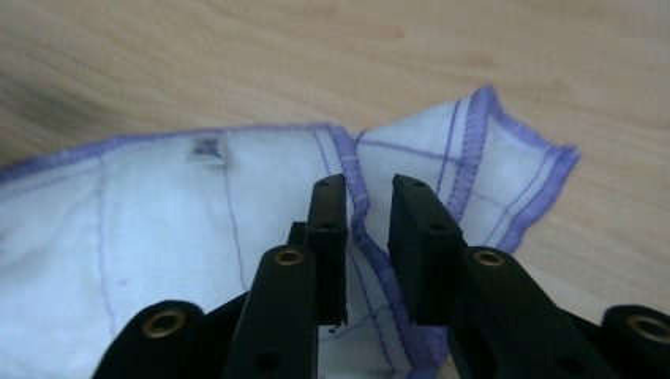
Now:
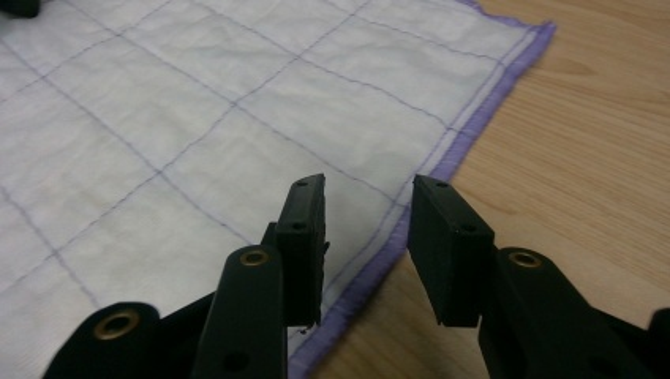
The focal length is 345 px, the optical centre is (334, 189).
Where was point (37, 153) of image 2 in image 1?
out of view
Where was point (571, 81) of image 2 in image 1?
[476, 75]
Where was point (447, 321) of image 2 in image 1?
on the gripper
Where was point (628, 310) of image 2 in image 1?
hidden
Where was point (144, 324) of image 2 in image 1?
on the gripper
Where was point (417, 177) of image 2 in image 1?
on the gripper
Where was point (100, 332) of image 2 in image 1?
on the gripper
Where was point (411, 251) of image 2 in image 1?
on the gripper
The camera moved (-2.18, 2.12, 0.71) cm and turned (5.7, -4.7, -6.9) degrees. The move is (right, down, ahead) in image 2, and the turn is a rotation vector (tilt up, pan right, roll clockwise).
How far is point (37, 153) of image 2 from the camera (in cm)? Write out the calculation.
Match in image 1: out of view, so can't triangulate
Depth ~ 15.3 cm
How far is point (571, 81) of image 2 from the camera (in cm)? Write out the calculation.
Match in image 1: (476, 75)
Lens distortion: small
Corrected for the turn = (476, 75) rotated by (-5.7, 4.7, 6.9) degrees = (517, 128)
Disparity in x = 517 - 571 = -54 px
Pixels from centre = 517 - 334 = 183 px
Depth = (focal length * move right - pixels from centre * move ahead) / disparity = (345 * (-2.18) - 183 * 0.71) / (-54) = (-752.1 - 129.93) / (-54) = -882.03 / (-54) = 16.3 cm
